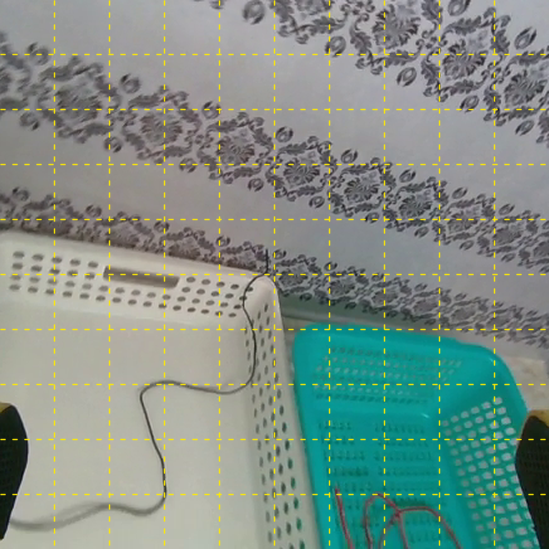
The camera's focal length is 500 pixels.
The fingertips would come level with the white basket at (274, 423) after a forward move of 0.25m.
